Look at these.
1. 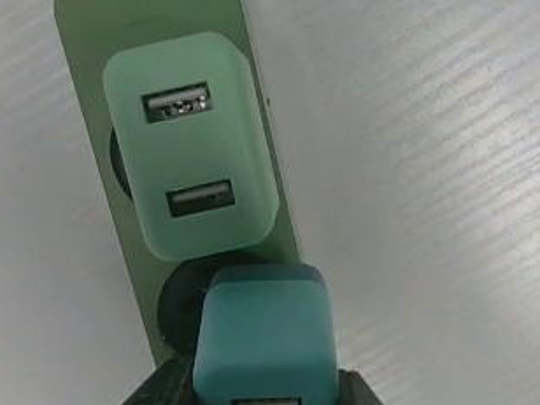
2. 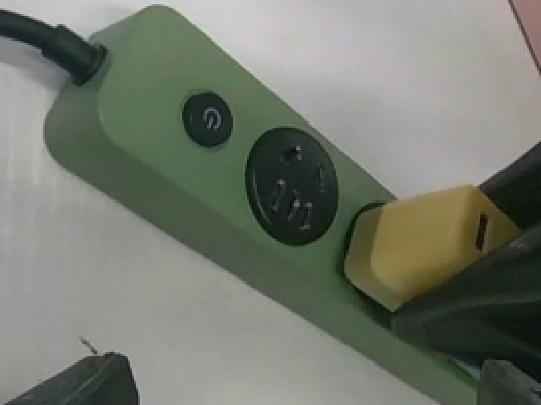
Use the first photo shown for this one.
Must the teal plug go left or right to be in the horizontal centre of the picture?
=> right
